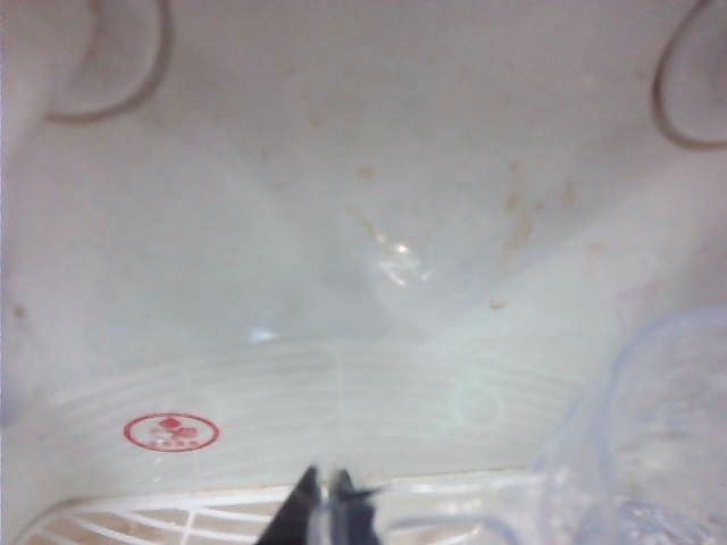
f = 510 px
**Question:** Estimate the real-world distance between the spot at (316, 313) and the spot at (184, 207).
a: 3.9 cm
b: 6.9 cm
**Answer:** a

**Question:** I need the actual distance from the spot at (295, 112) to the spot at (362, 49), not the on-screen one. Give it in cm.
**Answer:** 1.4 cm

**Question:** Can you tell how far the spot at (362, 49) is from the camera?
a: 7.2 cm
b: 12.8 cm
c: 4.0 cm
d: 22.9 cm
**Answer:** a

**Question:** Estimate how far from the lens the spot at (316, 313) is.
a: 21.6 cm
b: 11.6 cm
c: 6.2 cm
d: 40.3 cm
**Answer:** b

